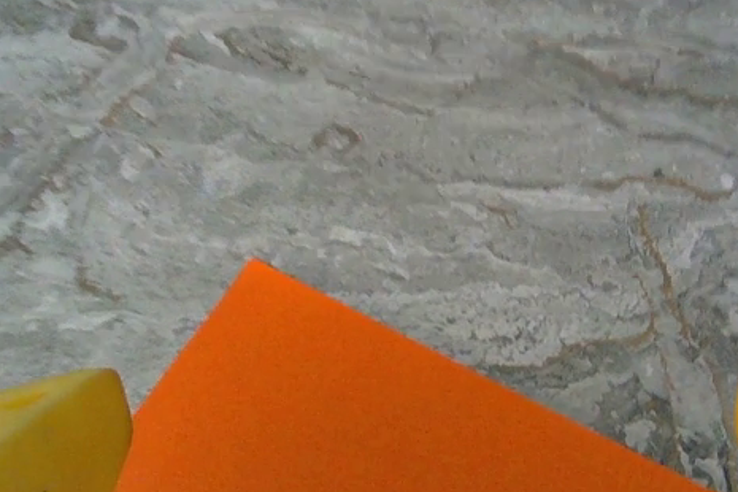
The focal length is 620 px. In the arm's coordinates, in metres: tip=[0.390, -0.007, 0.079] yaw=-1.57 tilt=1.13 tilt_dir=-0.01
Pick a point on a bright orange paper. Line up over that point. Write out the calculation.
Bright orange paper: pixel (300, 421)
Spot straight below the gripper: (429, 487)
Offset right in the picture ≈ -0.031 m
Offset up in the picture ≈ 0.015 m
Picture right, in the arm's axes = (cos(yaw), sin(yaw)) = (cos(-1.57), sin(-1.57)) = (0.001, -1.000)
Picture up, in the arm's axes = (-sin(yaw), cos(yaw)) = (1.000, 0.001)
Move = offset right × picture right + offset up × picture up = -0.031 × (0.001, -1.000) + 0.015 × (1.000, 0.001) = (0.015, 0.031) m
Target = tip + move = (0.390, -0.007) + (0.015, 0.031) = (0.405, 0.024) m
Length of the move = √(0.015² + 0.031²) = 0.034 m
Lined up before moving (within 0.02 m)? 0.034 ≥ 0.02, so no
